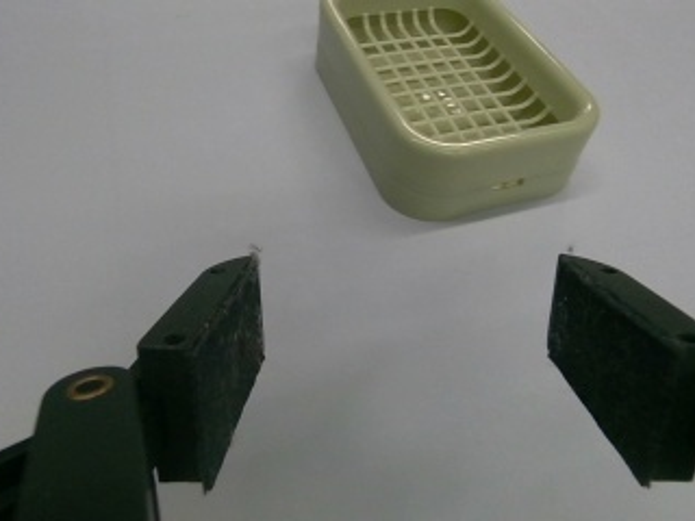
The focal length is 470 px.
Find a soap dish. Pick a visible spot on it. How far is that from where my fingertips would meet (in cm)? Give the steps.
Where the fingertips would meet: at (401, 287), depth: about 11.2 cm
Soap dish: at (468, 113), depth: about 19.3 cm
Ahead = object depth - fingertip depth = 19.3 - 11.2 = 8.1 cm
Right of the fingertips: about 3.5 cm
Down from the fingertips: about -6.7 cm
Straight-line distance = sqrt(ahead^2 + right^2 + down^2) = sqrt(8.1^2 + 3.5^2 + (-6.7)^2) = 11.1 cm
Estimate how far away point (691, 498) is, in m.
0.12
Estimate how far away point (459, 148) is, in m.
0.16
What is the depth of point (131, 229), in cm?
16.6
